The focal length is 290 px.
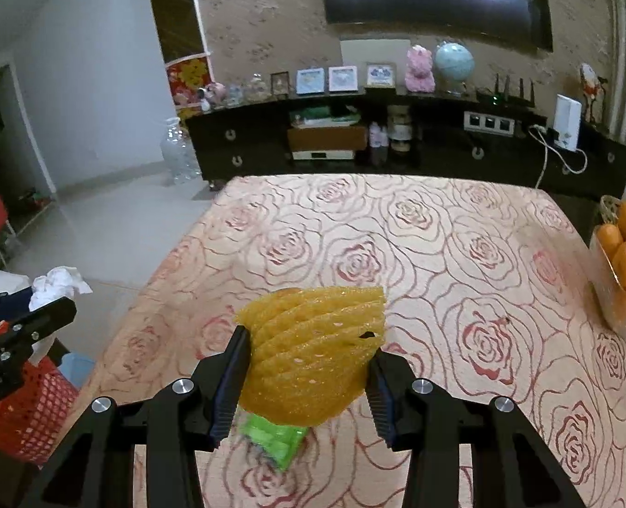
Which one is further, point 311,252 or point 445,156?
point 445,156

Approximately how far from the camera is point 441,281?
11.32 inches

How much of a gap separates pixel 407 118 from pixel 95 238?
1.840 metres

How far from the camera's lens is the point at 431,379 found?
0.206 m

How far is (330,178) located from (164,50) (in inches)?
68.54

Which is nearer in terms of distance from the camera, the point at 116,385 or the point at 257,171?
the point at 116,385

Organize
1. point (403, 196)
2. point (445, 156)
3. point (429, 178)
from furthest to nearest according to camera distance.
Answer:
point (445, 156), point (429, 178), point (403, 196)

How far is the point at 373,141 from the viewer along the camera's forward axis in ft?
4.362

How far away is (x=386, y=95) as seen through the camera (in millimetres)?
994

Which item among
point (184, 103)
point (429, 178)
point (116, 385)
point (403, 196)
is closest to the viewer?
point (116, 385)

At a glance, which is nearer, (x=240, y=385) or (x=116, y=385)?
(x=240, y=385)

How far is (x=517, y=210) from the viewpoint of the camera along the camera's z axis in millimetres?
378

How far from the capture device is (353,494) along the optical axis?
0.470ft

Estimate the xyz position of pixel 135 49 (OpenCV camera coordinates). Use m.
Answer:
(-1.222, -1.465, 1.322)

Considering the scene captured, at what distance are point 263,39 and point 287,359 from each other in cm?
173.1

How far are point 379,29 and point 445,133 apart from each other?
721mm

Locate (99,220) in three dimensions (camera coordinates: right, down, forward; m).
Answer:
(-1.452, -0.248, 1.539)

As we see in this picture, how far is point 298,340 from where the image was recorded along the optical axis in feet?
0.339

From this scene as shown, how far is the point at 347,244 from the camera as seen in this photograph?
1.160ft

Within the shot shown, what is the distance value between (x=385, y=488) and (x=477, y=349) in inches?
5.69

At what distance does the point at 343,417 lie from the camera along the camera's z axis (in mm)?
192

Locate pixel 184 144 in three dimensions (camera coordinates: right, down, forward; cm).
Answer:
(-81.4, -70.7, 159.8)

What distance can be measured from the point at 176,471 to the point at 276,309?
0.246 feet
